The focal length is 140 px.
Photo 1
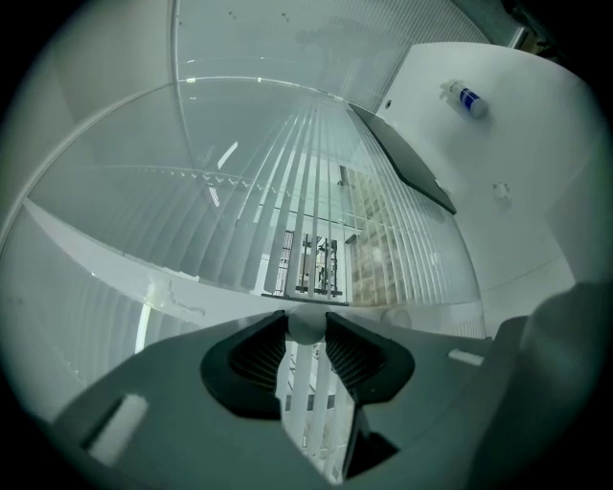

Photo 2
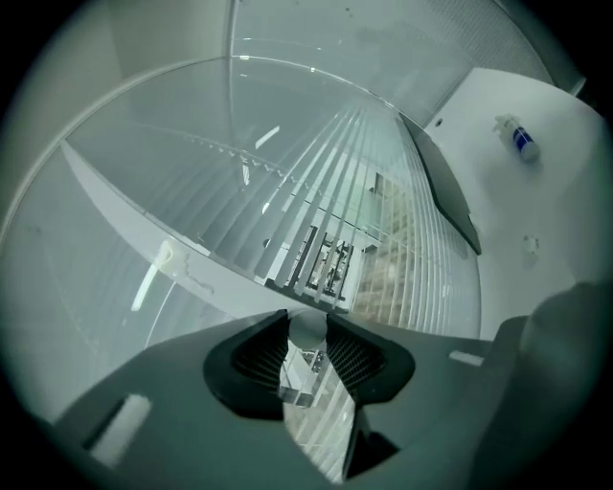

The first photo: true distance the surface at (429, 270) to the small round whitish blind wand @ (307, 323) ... 228 millimetres
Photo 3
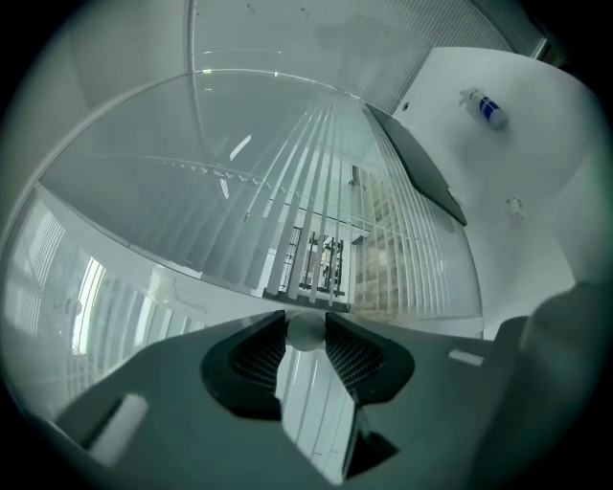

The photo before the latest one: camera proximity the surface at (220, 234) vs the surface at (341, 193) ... the surface at (220, 234)
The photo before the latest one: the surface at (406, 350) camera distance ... 43 millimetres
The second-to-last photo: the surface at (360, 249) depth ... 187 millimetres
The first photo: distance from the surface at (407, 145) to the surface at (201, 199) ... 669 millimetres
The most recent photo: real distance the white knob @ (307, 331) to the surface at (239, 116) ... 448 millimetres
